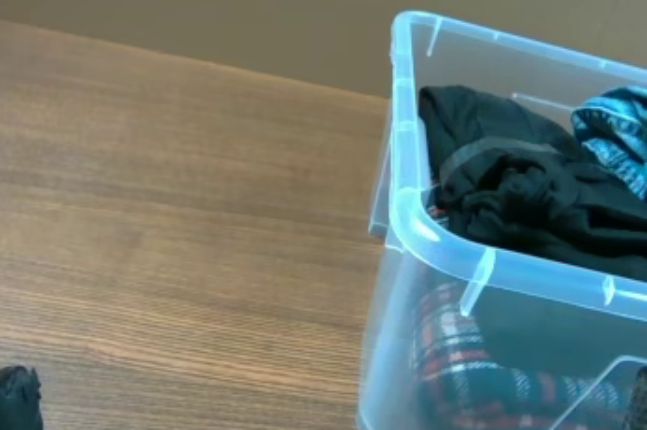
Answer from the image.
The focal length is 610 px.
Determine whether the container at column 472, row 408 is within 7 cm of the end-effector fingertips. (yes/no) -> no
